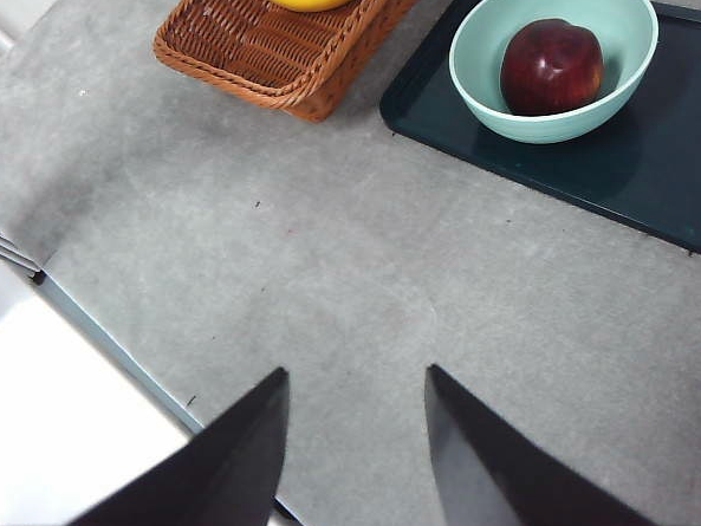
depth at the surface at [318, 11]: 47 cm
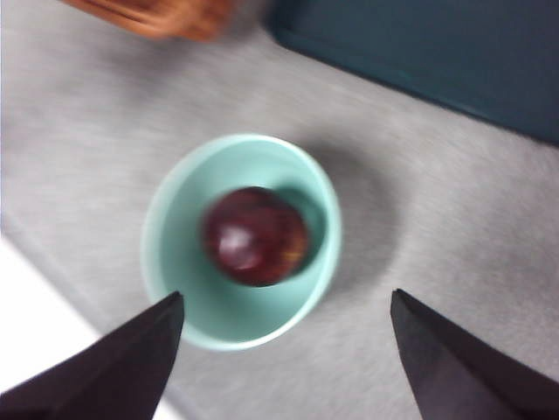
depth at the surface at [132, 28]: 29 cm
